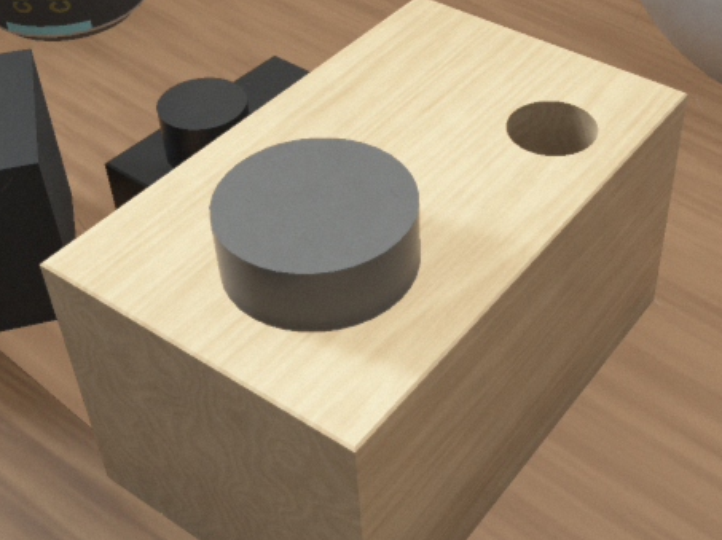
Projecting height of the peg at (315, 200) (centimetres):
1.3
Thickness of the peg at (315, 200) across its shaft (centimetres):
3.5
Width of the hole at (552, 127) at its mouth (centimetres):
1.9
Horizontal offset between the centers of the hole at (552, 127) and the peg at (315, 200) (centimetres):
5.7
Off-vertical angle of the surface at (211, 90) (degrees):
90
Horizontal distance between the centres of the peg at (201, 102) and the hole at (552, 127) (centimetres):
9.7
